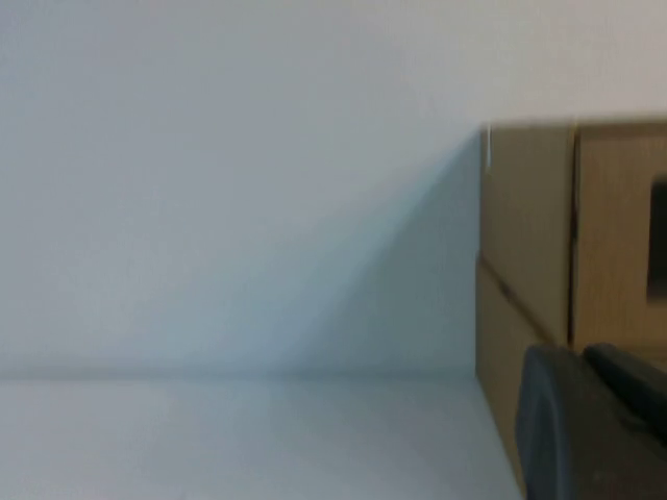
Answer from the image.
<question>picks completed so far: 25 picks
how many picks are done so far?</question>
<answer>25 picks are done so far.</answer>
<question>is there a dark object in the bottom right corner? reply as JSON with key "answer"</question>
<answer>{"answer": "yes"}</answer>
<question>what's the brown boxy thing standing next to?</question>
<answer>It's standing next to the pale wall.</answer>
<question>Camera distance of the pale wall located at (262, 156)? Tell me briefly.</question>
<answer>20.6 inches from the camera.</answer>
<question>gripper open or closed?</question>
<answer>Can't tell from this view</answer>
